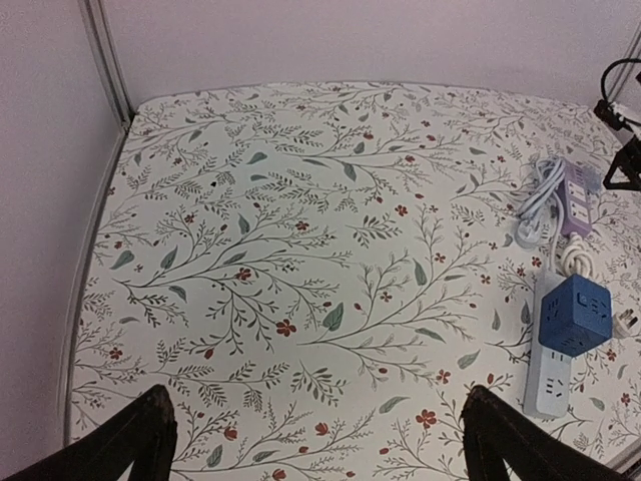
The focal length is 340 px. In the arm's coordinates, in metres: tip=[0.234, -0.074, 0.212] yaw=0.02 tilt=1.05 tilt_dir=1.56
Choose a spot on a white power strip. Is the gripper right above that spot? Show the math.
White power strip: at (551, 366)
Spot straight below the gripper: (303, 434)
Gap right in the picture ≈ 0.252 m
Gap up in the picture ≈ 0.042 m
Picture right, in the arm's axes = (cos(yaw), sin(yaw)) = (cos(0.02), sin(0.02)) = (1.000, 0.020)
Picture up, in the arm's axes = (-sin(yaw), cos(yaw)) = (-0.020, 1.000)
Move = gap right * picture right + gap up * picture up = 0.252 * (1.000, 0.020) + 0.042 * (-0.020, 1.000) = (0.251, 0.047) m
New position = tip + move = (0.234, -0.074) + (0.251, 0.047) = (0.485, -0.027) m
Length of the move = sqrt(0.251^2 + 0.047^2) = 0.255 m
Lined up (within 0.02 m)? 0.255 >= 0.02, so no
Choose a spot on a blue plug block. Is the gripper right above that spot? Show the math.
Blue plug block: at (577, 310)
Spot straight below the gripper: (303, 434)
Gap right in the picture ≈ 0.252 m
Gap up in the picture ≈ 0.080 m
Picture right, in the arm's axes = (cos(yaw), sin(yaw)) = (cos(0.02), sin(0.02)) = (1.000, 0.020)
Picture up, in the arm's axes = (-sin(yaw), cos(yaw)) = (-0.020, 1.000)
Move = gap right * picture right + gap up * picture up = 0.252 * (1.000, 0.020) + 0.080 * (-0.020, 1.000) = (0.250, 0.085) m
New position = tip + move = (0.234, -0.074) + (0.250, 0.085) = (0.484, 0.011) m
Length of the move = sqrt(0.250^2 + 0.085^2) = 0.264 m
Lined up (within 0.02 m)? 0.264 >= 0.02, so no
